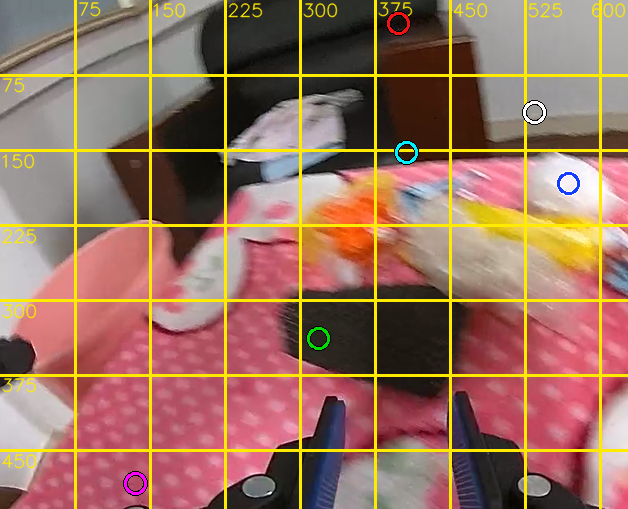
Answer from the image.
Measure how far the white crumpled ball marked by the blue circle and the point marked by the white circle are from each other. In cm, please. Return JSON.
{"estimate_cm": 139.5}
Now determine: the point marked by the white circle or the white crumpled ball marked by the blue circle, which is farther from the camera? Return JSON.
{"estimate": "point marked by the white circle"}
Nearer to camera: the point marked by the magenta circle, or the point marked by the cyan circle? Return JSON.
{"estimate": "point marked by the magenta circle"}
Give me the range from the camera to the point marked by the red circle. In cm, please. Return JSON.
{"estimate_cm": 112.7}
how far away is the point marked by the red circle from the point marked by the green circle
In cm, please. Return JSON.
{"estimate_cm": 119.5}
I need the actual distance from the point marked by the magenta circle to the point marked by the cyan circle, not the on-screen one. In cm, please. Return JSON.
{"estimate_cm": 74.8}
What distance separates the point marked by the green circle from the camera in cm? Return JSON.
{"estimate_cm": 22.3}
